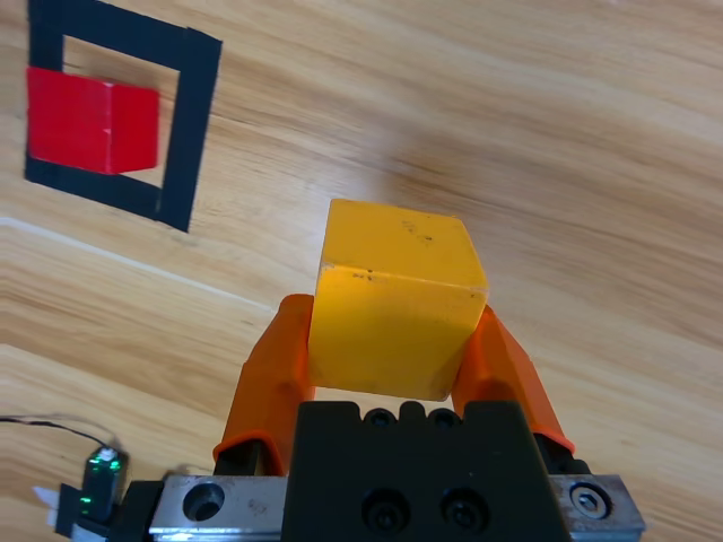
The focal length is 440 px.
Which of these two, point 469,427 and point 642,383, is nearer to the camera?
point 469,427

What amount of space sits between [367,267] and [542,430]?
0.168 ft

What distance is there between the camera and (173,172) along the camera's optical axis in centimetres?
24.1

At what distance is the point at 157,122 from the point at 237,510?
21.7 cm

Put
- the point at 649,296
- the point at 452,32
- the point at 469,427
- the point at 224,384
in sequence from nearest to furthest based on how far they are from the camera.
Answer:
the point at 469,427 < the point at 452,32 < the point at 649,296 < the point at 224,384

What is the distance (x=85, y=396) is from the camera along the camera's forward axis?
0.30m

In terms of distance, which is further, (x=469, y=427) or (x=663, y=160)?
(x=663, y=160)

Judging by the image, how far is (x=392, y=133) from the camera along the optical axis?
0.22 meters

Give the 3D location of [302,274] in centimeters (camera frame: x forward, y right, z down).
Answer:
(25.1, -3.3, -0.3)

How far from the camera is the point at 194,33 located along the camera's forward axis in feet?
0.71

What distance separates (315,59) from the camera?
213mm

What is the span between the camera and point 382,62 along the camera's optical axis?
210 millimetres

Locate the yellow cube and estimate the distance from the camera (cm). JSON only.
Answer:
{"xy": [398, 296], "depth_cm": 10.7}

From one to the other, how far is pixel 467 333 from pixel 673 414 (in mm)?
215

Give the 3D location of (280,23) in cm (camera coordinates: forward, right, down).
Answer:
(21.0, -3.8, -12.3)

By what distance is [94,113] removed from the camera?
196 millimetres

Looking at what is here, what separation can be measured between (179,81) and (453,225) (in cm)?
17.4

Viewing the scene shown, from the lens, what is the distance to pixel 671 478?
0.872 feet
